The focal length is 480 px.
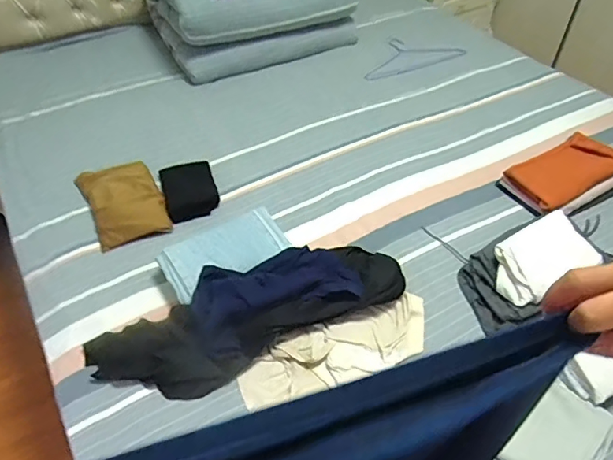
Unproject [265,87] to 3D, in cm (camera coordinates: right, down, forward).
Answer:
(-15.4, -53.1, 178.6)

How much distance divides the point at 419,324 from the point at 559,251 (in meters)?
0.324

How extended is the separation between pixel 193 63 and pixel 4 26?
73.9cm

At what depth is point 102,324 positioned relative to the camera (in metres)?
1.012

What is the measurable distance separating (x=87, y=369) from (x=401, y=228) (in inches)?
29.52

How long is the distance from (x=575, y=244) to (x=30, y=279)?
1.220 meters

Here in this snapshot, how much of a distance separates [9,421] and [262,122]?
1.260 metres

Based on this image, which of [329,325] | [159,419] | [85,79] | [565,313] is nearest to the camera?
[565,313]

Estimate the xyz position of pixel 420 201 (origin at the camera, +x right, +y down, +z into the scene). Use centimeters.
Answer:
(30.2, -7.6, 127.7)

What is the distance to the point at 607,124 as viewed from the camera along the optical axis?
1.637 m

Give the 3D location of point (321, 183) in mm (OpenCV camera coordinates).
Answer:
(44, -133, 1389)

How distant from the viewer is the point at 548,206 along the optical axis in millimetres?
1194

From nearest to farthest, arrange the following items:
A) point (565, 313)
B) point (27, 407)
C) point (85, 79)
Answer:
point (565, 313)
point (27, 407)
point (85, 79)

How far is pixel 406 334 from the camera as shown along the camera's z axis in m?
0.975

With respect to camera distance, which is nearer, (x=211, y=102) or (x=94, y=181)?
(x=94, y=181)

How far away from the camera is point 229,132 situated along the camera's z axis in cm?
175.9

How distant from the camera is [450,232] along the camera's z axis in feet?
3.758

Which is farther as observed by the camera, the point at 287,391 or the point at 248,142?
the point at 248,142

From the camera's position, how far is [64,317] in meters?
1.044

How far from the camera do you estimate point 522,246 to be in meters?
0.991

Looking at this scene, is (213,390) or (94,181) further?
(94,181)

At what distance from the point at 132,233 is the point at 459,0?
2.241 metres

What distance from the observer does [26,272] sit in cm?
110.8
